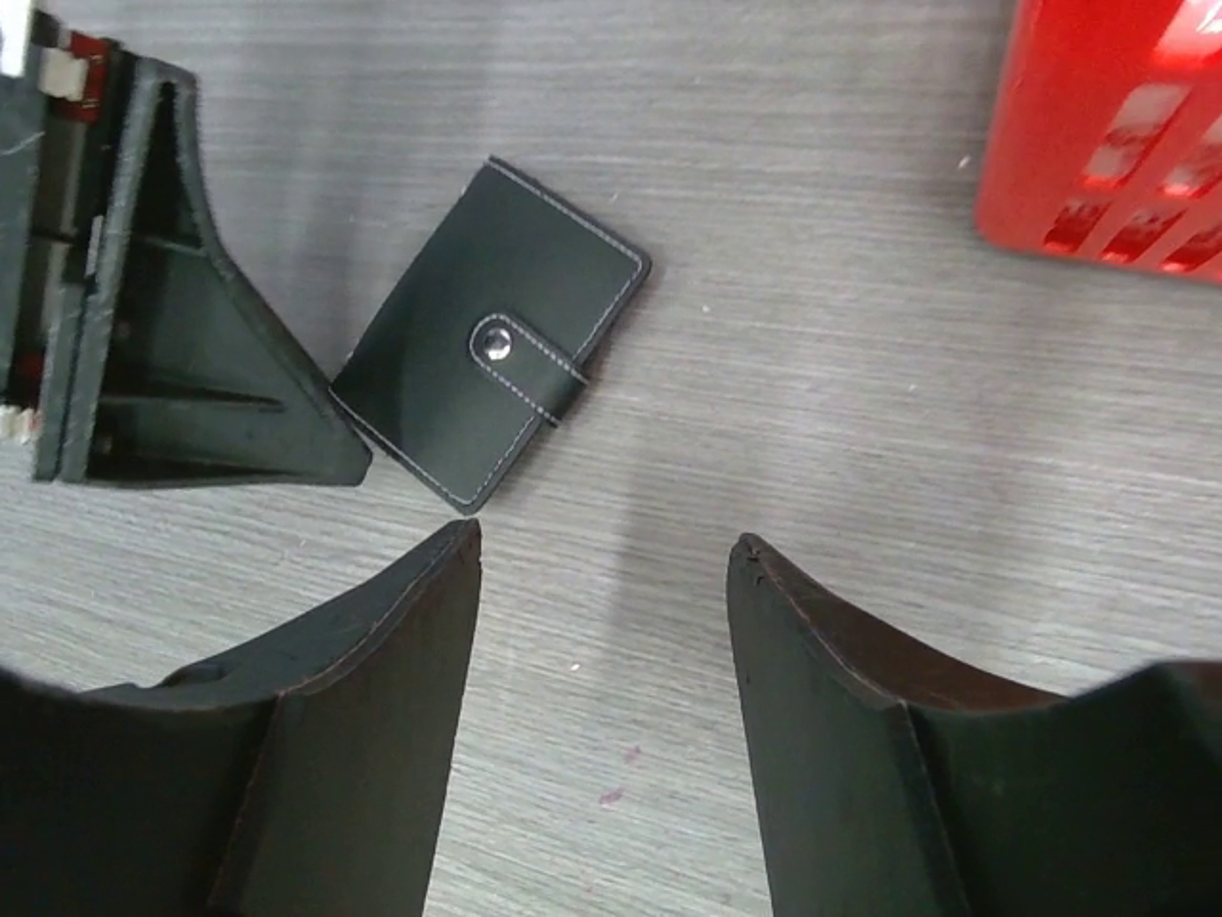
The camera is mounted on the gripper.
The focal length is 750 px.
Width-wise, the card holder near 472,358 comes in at 10 cm.
